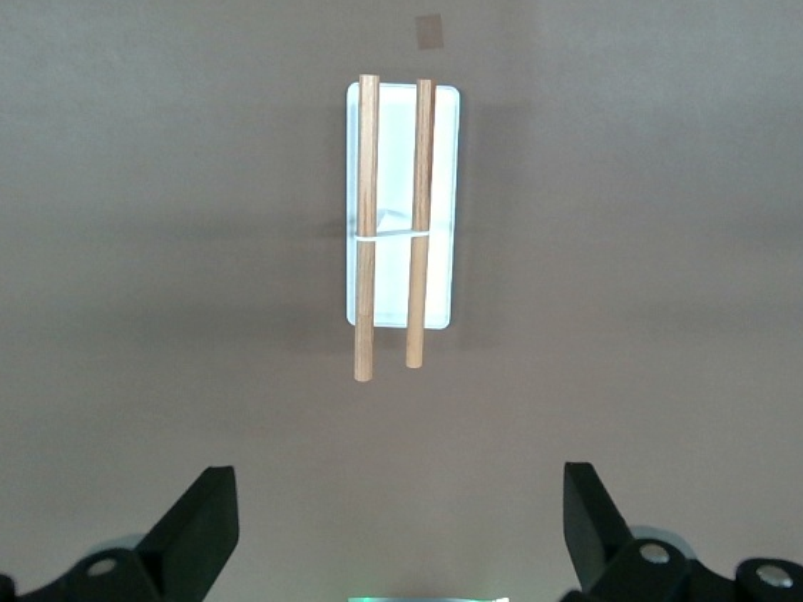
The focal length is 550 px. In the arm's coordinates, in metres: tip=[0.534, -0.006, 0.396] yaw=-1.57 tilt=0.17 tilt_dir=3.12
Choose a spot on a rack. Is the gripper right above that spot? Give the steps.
Rack: at (394, 160)
Where the gripper would land: (426, 248)
Error right in the picture ≈ -0.031 m
Error up in the picture ≈ 0.067 m
Picture right, in the arm's axes = (cos(yaw), sin(yaw)) = (cos(-1.57), sin(-1.57)) = (0.001, -1.000)
Picture up, in the arm's axes = (-sin(yaw), cos(yaw)) = (1.000, 0.001)
Move = error right × picture right + error up × picture up = -0.031 × (0.001, -1.000) + 0.067 × (1.000, 0.001) = (0.067, 0.031) m
Target = tip + move = (0.534, -0.006) + (0.067, 0.031) = (0.601, 0.025) m
Length of the move = √(0.067² + 0.031²) = 0.074 m
Lined up (within 0.02 m)? 0.074 ≥ 0.02, so no
